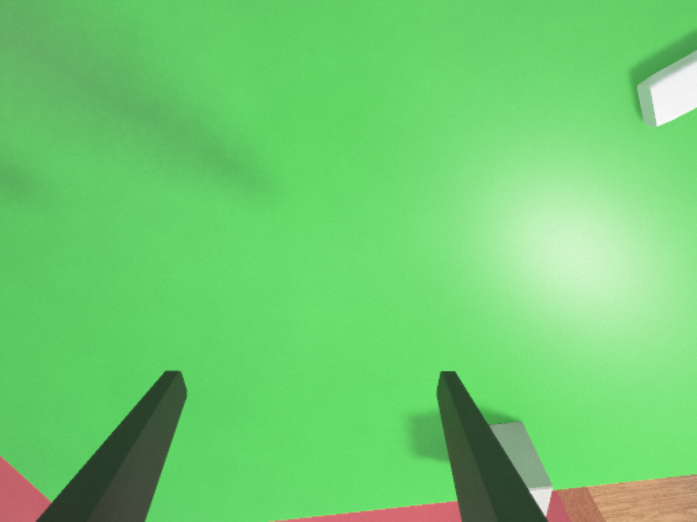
nearer the camera, the point at [324, 397] or the plug seen at [669, 91] = The plug seen at [669, 91].
real distance the plug seen at [669, 91] to the point at [319, 238] = 0.16 m.
the point at [208, 419]–the point at [324, 397] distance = 0.08 m.
the point at [208, 419] depth estimate = 0.26 m.
the point at [579, 282] vs the point at [614, 23] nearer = The point at [614, 23].
the point at [319, 238] range from camera = 0.19 m.
